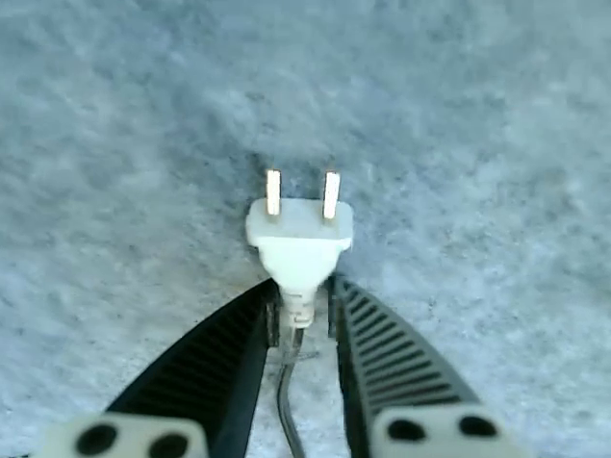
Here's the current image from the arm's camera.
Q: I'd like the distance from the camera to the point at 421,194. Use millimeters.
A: About 99 millimeters from the camera.
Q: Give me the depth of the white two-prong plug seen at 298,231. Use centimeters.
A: Roughly 10.0 centimeters from the viewpoint.
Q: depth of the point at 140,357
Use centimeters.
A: 16.0 centimeters.
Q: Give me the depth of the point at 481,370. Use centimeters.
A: 13.7 centimeters.
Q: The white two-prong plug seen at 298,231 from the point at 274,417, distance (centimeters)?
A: Approximately 10.6 centimeters.
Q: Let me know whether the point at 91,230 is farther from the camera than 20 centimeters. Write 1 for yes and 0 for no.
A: 0
